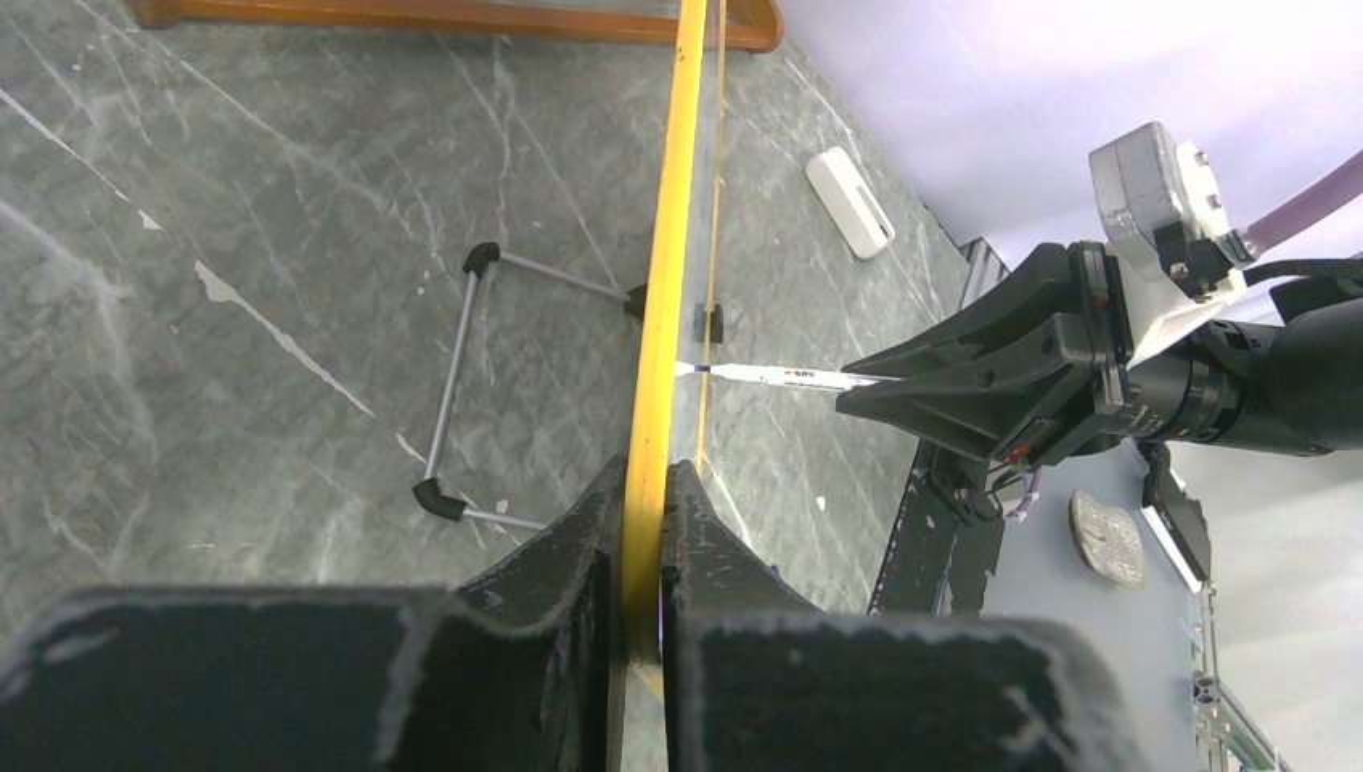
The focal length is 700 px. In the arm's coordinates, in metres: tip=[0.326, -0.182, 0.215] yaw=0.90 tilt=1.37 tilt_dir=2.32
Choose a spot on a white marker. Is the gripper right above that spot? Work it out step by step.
White marker: at (810, 381)
Going straight down, the gripper lands at: (385, 590)
Offset right in the image ≈ 0.162 m
Offset up in the image ≈ 0.105 m
Image right, in the arm's axes = (cos(yaw), sin(yaw)) = (cos(0.90), sin(0.90)) = (0.622, 0.783)
Image up, in the arm's axes = (-sin(yaw), cos(yaw)) = (-0.783, 0.622)
Move = offset right × image right + offset up × image up = 0.162 × (0.622, 0.783) + 0.105 × (-0.783, 0.622) = (0.019, 0.192) m
Goal = tip + move = (0.326, -0.182) + (0.019, 0.192) = (0.345, 0.010) m
Length of the move = √(0.019² + 0.192²) = 0.193 m
Lined up (within 0.02 m)? 0.193 ≥ 0.02, so no
